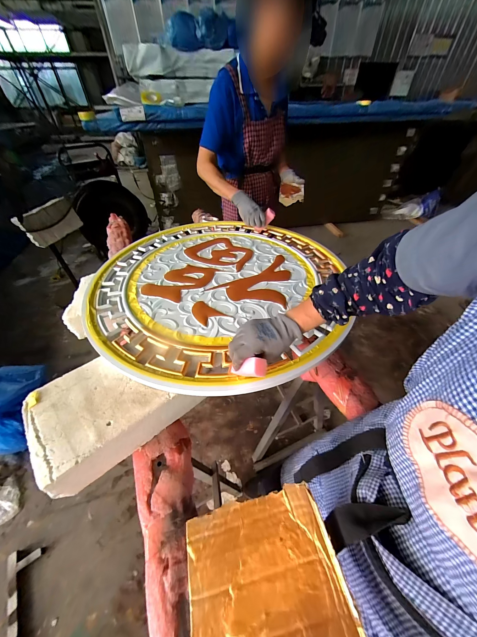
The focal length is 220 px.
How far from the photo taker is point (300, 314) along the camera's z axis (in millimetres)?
413

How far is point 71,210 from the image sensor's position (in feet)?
6.092

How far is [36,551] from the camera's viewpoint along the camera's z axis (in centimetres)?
93.6

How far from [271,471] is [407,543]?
959mm

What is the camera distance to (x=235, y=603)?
0.231m

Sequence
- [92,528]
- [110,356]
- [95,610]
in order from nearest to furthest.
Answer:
[110,356] < [95,610] < [92,528]

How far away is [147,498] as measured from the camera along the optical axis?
0.423 meters

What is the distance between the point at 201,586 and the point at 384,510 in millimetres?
216

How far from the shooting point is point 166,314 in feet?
1.994

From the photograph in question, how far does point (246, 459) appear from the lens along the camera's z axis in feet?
3.627

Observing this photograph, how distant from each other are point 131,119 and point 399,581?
2.757 metres

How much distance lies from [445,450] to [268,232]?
0.951m

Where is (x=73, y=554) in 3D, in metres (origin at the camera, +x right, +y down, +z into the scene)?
(-0.683, 0.972, 0.926)

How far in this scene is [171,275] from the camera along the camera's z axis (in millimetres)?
735

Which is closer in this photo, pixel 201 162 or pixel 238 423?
pixel 201 162

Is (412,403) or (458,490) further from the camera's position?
(412,403)

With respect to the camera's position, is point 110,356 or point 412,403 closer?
point 412,403

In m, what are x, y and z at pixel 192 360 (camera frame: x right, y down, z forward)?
(-0.105, 0.094, 0.505)

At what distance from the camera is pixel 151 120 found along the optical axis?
1842mm

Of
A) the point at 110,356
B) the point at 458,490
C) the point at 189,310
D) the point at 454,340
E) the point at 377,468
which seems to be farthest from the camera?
the point at 189,310

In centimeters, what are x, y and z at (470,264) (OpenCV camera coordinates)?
(23.7, -5.6, 22.5)

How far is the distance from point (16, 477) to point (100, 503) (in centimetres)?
50.5

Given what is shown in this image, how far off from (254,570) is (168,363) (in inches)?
14.01
